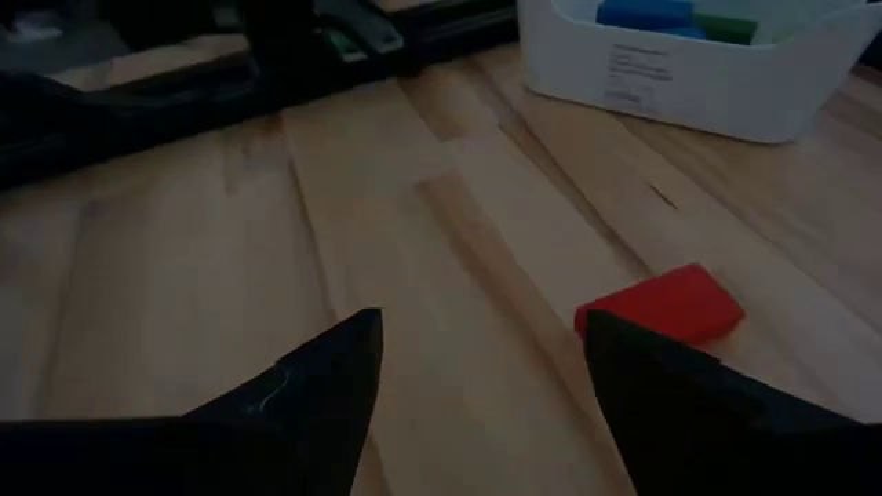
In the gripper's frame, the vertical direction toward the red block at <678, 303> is down.
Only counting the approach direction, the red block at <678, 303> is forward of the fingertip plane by 6.7 cm.
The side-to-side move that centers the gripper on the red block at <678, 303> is 8.4 cm to the right.
